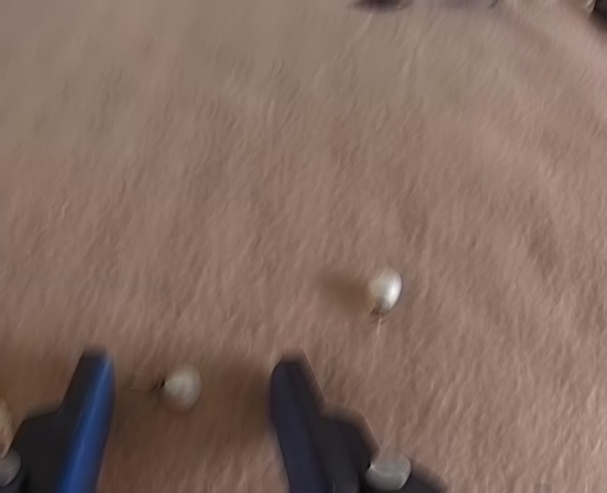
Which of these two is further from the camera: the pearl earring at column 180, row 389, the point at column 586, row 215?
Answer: point at column 586, row 215
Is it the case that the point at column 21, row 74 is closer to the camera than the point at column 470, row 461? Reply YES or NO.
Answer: NO
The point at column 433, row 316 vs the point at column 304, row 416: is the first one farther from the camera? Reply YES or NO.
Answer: YES
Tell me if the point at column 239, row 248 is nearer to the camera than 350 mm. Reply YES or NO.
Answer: YES
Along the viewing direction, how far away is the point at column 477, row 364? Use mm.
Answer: 135
